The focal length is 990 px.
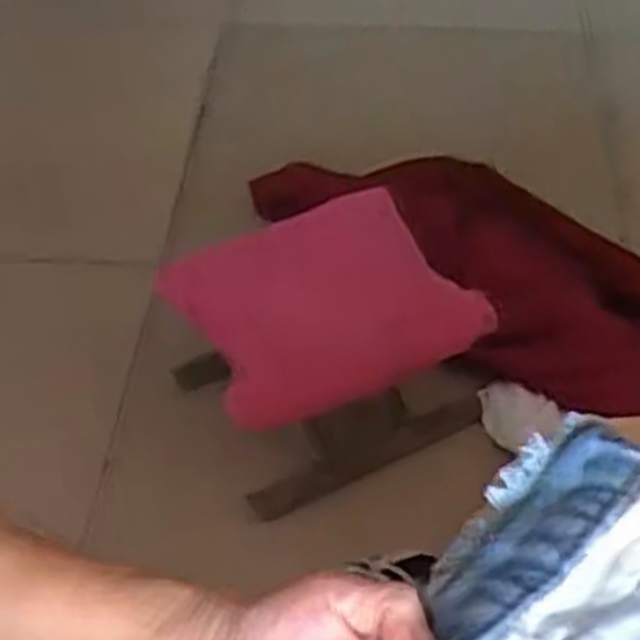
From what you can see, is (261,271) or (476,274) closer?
(261,271)

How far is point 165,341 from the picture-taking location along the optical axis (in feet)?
3.739

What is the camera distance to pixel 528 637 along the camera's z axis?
335 mm

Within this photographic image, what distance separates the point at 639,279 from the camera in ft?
3.854

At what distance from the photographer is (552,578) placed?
1.154 ft

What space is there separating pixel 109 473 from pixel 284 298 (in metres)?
0.331

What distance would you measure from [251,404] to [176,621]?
60.7 cm

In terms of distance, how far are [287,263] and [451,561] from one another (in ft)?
2.073

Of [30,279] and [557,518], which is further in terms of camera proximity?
[30,279]

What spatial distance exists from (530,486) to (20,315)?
109.2cm

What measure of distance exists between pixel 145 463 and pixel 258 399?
0.230 meters

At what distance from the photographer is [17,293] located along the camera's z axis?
133.8cm

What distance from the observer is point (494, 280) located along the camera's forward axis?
1.118 m

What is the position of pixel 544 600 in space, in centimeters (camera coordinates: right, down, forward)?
(7.9, 9.8, 34.6)

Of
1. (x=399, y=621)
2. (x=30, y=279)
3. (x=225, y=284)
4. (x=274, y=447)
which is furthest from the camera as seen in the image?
(x=30, y=279)

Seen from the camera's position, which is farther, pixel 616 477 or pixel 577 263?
pixel 577 263

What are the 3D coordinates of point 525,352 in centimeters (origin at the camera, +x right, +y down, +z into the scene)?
(22.5, 3.6, 108.0)

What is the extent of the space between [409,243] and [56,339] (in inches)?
23.24

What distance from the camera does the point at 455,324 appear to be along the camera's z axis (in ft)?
3.226

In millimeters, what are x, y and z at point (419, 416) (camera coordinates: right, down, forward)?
(108, 105, 1076)

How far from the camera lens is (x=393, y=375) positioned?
0.994 m

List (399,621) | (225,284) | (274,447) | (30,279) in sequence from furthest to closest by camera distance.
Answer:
(30,279) → (274,447) → (225,284) → (399,621)

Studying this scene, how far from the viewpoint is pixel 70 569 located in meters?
0.379
